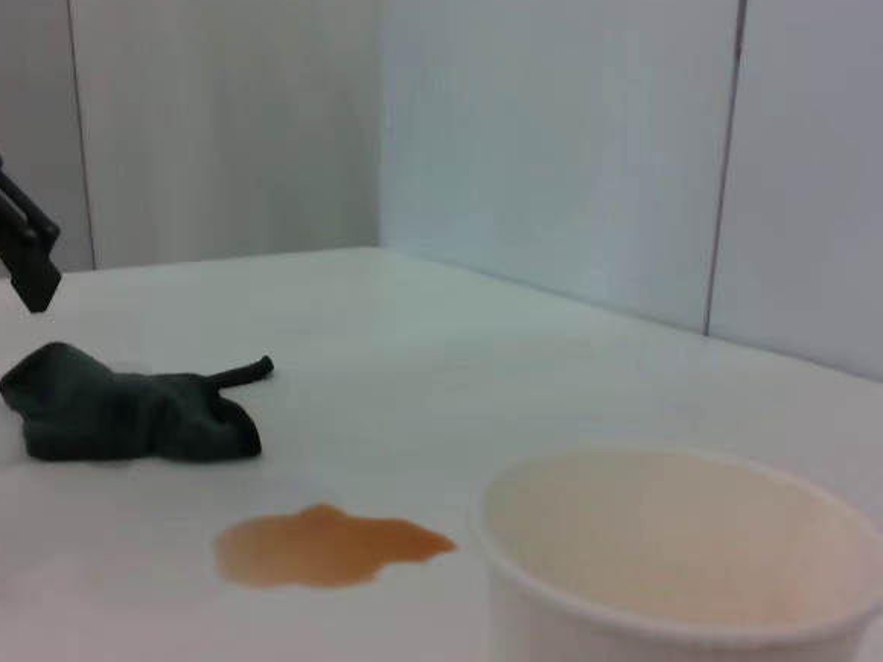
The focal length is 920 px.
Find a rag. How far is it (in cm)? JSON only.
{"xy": [124, 411], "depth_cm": 39.0}
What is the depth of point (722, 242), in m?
0.58
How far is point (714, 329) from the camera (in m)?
0.60
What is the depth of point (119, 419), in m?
0.39
